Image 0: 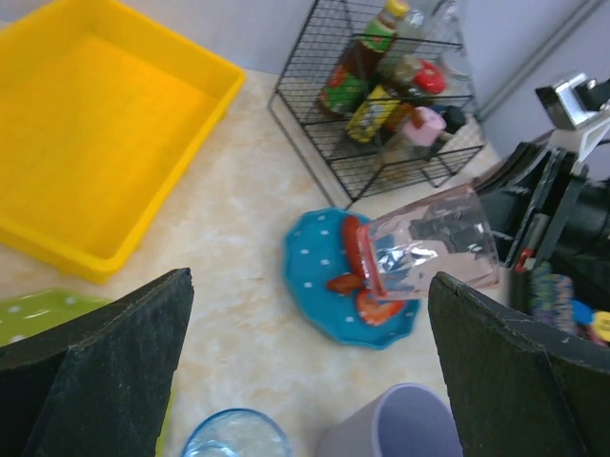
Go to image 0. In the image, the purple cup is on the right.
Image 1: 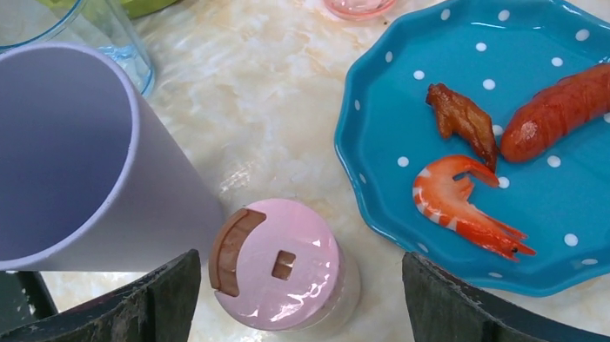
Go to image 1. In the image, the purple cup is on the left.
